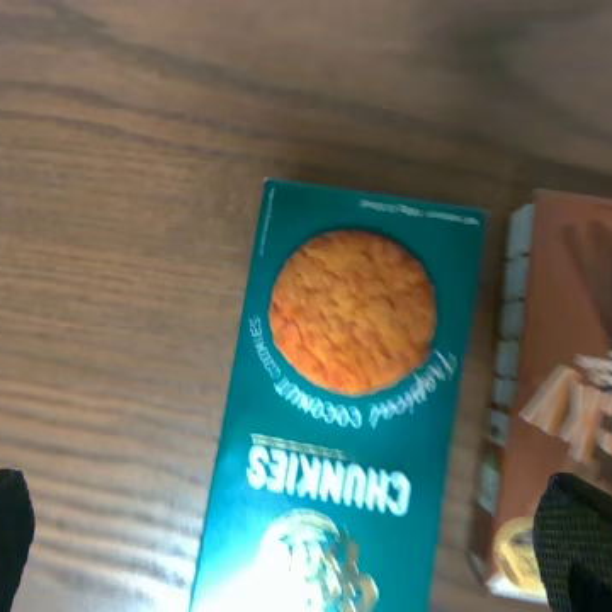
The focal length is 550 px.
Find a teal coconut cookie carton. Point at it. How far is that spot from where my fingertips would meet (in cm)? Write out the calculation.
Where the fingertips would meet: pixel (272, 502), depth ≈ 9.5 cm
Teal coconut cookie carton: pixel (320, 534), depth ≈ 18.5 cm
Ahead = object depth − fingertip depth = 18.5 − 9.5 = 9.0 cm
Right of the fingertips ≈ 1.5 cm
Down from the fingertips ≈ 4.3 cm
Total distance = √(ahead² + right² + down²) = √(9.0² + 1.5² + 4.3²) = 10.1 cm
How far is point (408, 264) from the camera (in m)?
0.192
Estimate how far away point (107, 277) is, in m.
0.244
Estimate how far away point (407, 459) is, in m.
0.185
